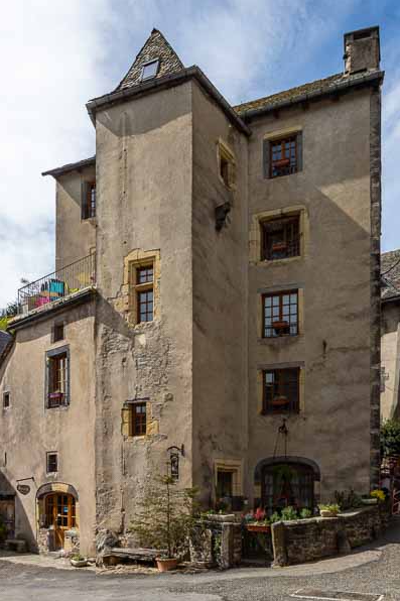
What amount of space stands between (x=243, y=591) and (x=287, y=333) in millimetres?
8367

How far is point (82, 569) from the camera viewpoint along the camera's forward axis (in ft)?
50.7

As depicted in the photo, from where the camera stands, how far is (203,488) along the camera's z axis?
15594 millimetres

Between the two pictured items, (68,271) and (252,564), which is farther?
(68,271)

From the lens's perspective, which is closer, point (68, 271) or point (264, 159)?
point (264, 159)

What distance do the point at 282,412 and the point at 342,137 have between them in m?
7.71

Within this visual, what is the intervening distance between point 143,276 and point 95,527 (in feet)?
21.1

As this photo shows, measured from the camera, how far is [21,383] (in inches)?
797

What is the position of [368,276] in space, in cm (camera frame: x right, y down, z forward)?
(444, -62, 1737)

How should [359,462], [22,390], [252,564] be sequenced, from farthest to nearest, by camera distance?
[22,390]
[359,462]
[252,564]

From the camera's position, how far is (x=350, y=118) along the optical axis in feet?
59.5

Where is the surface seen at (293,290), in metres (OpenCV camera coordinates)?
(2.60, -0.27, 18.26)

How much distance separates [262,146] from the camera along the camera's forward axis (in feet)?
63.3

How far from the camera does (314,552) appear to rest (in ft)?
43.7

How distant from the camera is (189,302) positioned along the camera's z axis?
16063mm

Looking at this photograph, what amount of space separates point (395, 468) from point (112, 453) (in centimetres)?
922

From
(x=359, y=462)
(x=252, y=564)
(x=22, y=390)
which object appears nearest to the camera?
(x=252, y=564)

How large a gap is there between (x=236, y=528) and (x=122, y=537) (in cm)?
350

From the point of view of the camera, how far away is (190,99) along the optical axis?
16875mm

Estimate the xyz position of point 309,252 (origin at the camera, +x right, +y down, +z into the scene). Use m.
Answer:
(3.02, -1.32, 18.14)

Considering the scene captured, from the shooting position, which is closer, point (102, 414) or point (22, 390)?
point (102, 414)

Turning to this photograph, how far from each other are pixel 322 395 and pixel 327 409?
1.27 ft

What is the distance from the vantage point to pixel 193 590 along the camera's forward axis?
11500mm
